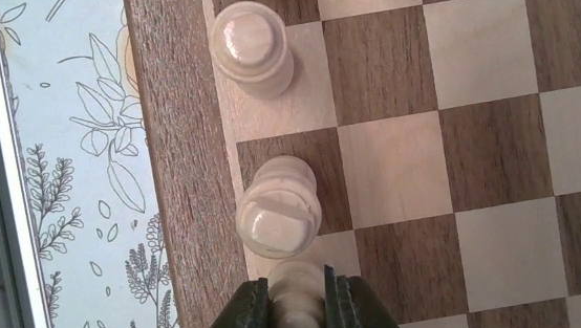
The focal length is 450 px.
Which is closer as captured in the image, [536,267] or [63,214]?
[536,267]

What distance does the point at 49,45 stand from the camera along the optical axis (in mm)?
153

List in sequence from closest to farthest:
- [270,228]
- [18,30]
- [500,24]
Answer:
[270,228] → [500,24] → [18,30]

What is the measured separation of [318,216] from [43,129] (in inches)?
4.57

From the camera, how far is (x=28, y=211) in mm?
159

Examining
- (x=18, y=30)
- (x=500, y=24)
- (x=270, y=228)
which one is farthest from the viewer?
(x=18, y=30)

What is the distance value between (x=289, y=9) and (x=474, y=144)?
0.218ft

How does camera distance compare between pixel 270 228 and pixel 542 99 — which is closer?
pixel 270 228

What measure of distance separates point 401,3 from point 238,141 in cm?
6.2

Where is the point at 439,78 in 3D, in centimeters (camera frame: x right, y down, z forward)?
(4.3, -2.5, 12.9)

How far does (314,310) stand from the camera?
0.09 metres

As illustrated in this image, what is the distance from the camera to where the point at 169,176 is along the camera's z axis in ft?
0.44

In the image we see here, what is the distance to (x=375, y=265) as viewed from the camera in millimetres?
134

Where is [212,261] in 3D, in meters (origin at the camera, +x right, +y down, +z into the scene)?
(-0.023, 0.029, 0.135)

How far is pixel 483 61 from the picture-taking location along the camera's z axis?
12.8 centimetres

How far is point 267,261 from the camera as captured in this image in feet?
0.44

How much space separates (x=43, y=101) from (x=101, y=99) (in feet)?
0.07

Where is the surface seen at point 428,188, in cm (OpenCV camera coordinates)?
(4.0, 0.7, 13.2)

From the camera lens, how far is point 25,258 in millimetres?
162

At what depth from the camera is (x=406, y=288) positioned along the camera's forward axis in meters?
0.14

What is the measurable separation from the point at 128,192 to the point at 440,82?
0.359 feet
